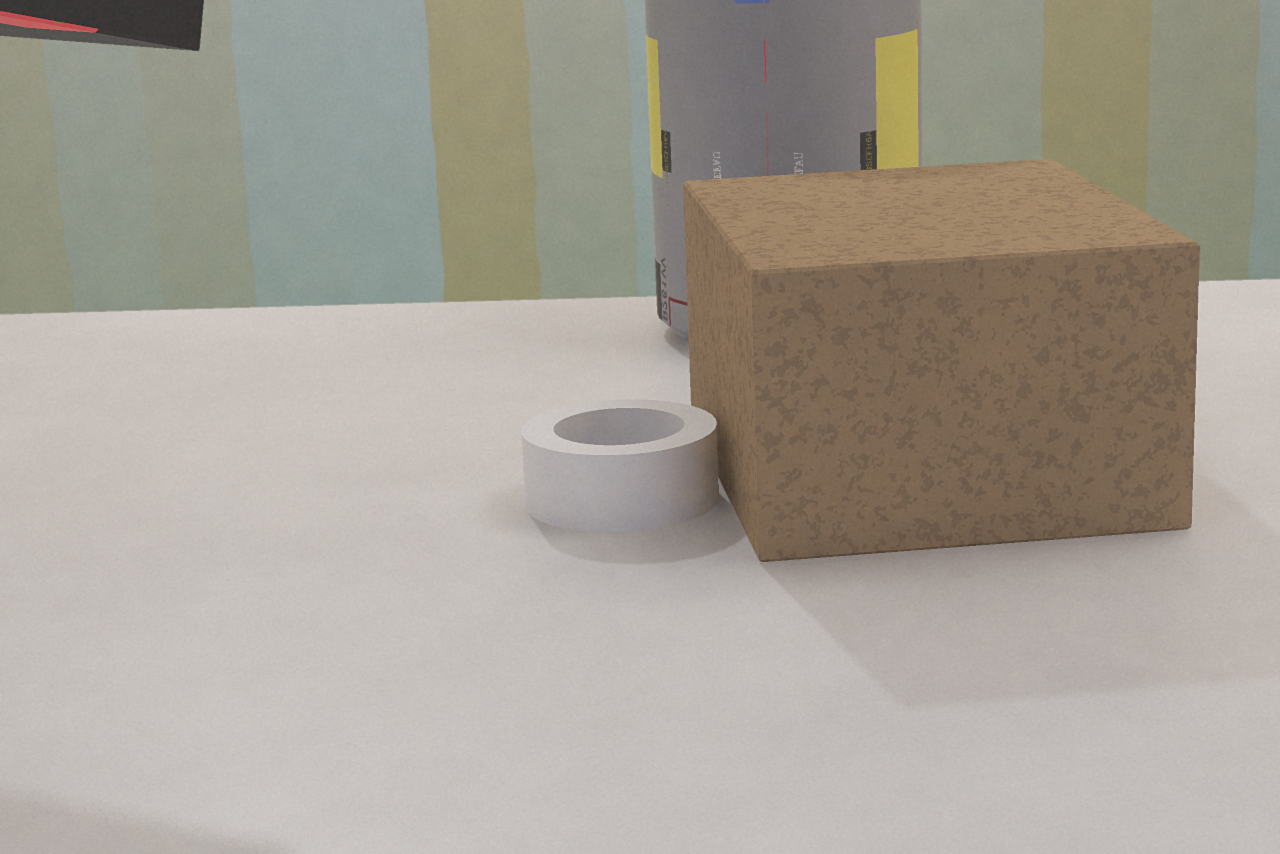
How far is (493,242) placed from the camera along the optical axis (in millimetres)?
3822

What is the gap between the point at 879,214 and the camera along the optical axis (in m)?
0.546

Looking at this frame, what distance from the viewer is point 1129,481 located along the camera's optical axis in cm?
51.5

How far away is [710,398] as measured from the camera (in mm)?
575

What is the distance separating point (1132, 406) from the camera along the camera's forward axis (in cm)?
51.1

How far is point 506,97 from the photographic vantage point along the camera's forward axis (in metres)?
3.748

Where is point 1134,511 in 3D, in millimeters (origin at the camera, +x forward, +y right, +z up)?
(518, 112, -19)

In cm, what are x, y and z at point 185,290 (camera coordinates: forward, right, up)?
(392.9, -78.5, 23.6)

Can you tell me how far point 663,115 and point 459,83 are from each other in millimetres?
3120

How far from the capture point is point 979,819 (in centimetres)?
38.5

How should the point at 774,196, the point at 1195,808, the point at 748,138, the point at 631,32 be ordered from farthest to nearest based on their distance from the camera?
the point at 631,32
the point at 748,138
the point at 774,196
the point at 1195,808

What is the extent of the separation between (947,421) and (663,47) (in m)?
0.212

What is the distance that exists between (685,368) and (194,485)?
0.527 feet

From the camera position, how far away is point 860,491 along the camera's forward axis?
50.9cm

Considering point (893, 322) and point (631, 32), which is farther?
point (631, 32)

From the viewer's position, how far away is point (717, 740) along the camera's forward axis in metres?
0.420

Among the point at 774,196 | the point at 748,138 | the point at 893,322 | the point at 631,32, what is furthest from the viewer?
the point at 631,32

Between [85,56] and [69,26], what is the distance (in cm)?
351.6

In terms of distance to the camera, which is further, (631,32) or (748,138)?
(631,32)

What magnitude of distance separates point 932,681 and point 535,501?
5.34 inches

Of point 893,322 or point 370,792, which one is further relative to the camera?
point 893,322

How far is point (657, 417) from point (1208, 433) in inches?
5.75

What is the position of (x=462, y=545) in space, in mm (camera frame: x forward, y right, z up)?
(531, -41, -28)
